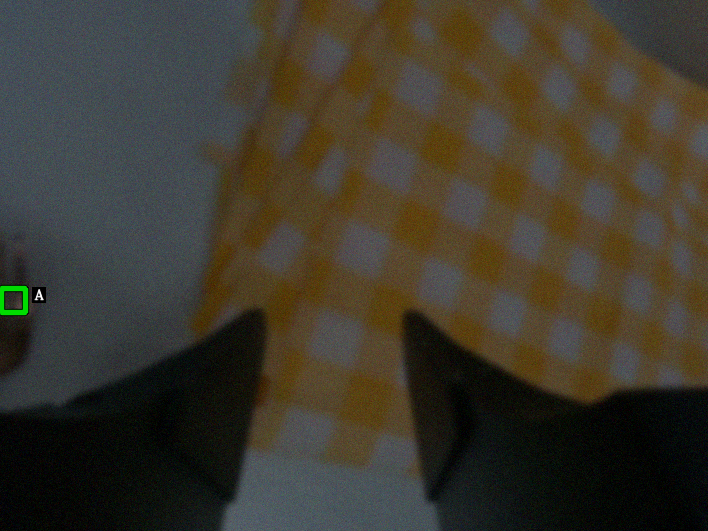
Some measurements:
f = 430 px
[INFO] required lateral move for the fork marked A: left
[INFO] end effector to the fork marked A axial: 21 mm
